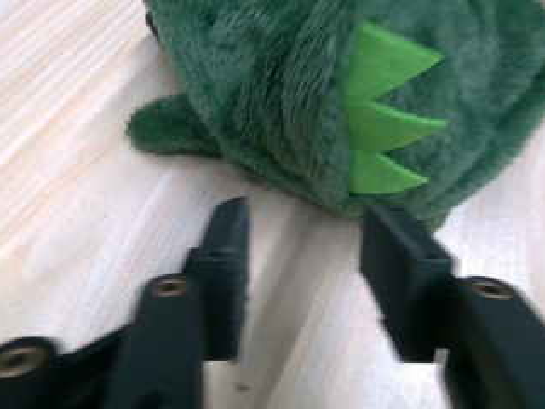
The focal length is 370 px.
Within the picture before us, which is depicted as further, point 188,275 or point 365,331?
point 365,331

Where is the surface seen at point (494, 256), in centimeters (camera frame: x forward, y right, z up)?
(15.2, 9.2, -2.2)

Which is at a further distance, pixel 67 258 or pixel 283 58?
pixel 67 258

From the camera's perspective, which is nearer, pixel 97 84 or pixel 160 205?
pixel 160 205

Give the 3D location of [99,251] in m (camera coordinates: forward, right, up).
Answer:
(0.140, -0.066, -0.018)

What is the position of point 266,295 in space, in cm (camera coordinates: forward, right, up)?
(13.8, -0.2, -3.4)

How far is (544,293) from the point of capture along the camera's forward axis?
5.76 inches

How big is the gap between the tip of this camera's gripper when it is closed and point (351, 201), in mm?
17

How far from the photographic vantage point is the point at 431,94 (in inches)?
4.50

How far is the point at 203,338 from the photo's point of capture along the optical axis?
0.06 meters

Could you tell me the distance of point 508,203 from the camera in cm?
16.4

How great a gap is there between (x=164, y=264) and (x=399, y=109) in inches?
3.89

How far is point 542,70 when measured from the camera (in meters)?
0.12

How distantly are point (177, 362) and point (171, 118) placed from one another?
0.12m

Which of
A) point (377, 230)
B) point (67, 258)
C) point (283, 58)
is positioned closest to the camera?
point (377, 230)

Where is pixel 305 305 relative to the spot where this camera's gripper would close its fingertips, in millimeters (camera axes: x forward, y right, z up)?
(24, 2, -30)

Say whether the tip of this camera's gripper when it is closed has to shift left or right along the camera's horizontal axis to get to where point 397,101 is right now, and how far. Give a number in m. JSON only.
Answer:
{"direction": "right", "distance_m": 0.028}

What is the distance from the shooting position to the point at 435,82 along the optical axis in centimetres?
11.4

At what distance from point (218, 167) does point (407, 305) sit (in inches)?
4.17

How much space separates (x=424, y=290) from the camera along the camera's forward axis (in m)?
0.07

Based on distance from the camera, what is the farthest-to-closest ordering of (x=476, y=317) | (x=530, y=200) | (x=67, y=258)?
(x=530, y=200) → (x=67, y=258) → (x=476, y=317)

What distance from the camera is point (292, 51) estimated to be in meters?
0.11

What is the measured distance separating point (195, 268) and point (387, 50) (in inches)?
3.19

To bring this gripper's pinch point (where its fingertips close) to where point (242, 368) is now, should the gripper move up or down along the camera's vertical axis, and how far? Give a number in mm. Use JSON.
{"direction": "down", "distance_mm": 49}

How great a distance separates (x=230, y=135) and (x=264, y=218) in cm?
3.6

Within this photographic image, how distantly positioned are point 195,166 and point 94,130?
0.05 metres

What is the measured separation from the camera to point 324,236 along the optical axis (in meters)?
0.15
